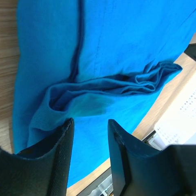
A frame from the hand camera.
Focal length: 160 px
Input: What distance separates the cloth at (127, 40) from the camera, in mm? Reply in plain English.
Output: The distance from the camera to the cloth at (127, 40) is 124 millimetres.
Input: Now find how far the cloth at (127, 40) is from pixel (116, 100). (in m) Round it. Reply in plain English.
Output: The vector from pixel (116, 100) to the cloth at (127, 40) has a length of 0.06 metres.
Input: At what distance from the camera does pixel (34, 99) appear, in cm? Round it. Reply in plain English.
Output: The distance between the lens and pixel (34, 99) is 10 centimetres.
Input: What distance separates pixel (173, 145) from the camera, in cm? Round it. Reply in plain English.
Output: Pixel (173, 145) appears at a camera distance of 4 centimetres.
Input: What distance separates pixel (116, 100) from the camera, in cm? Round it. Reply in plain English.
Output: From where the picture was taken, pixel (116, 100) is about 16 centimetres away.
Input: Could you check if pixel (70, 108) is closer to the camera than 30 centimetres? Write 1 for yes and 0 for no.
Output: 1
